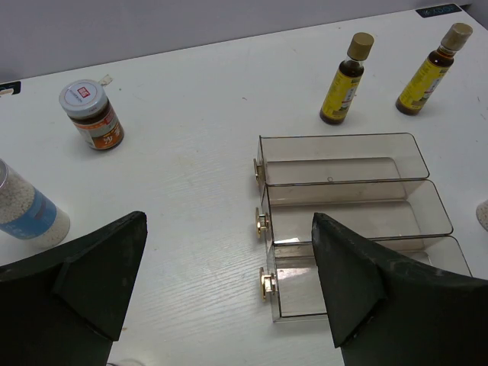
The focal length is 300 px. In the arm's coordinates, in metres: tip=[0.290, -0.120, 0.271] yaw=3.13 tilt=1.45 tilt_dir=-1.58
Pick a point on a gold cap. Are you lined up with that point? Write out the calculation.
Gold cap: at (361, 43)
Going straight down, the gripper lands at: (226, 310)
Offset right in the picture ≈ 0.169 m
Offset up in the picture ≈ 0.304 m
Picture right, in the arm's axes = (cos(yaw), sin(yaw)) = (cos(3.13), sin(3.13)) = (-1.000, 0.012)
Picture up, in the arm's axes = (-sin(yaw), cos(yaw)) = (-0.012, -1.000)
Move = offset right × picture right + offset up × picture up = 0.169 × (-1.000, 0.012) + 0.304 × (-0.012, -1.000) = (-0.173, -0.302) m
Target = tip + move = (0.290, -0.120) + (-0.173, -0.302) = (0.117, -0.422) m
Distance to move = √((-0.173)² + (-0.302)²) = 0.348 m
Lined up (within 0.02 m)? 0.348 ≥ 0.02, so no
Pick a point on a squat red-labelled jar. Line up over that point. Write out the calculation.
Squat red-labelled jar: at (85, 103)
Going straight down, the gripper lands at: (226, 310)
Offset right in the picture ≈ -0.203 m
Offset up in the picture ≈ 0.249 m
Picture right, in the arm's axes = (cos(yaw), sin(yaw)) = (cos(3.13), sin(3.13)) = (-1.000, 0.012)
Picture up, in the arm's axes = (-sin(yaw), cos(yaw)) = (-0.012, -1.000)
Move = offset right × picture right + offset up × picture up = -0.203 × (-1.000, 0.012) + 0.249 × (-0.012, -1.000) = (0.200, -0.251) m
Target = tip + move = (0.290, -0.120) + (0.200, -0.251) = (0.490, -0.371) m
Distance to move = √(0.200² + (-0.251)²) = 0.321 m
Already lined up (within 0.02 m)? 0.321 ≥ 0.02, so no
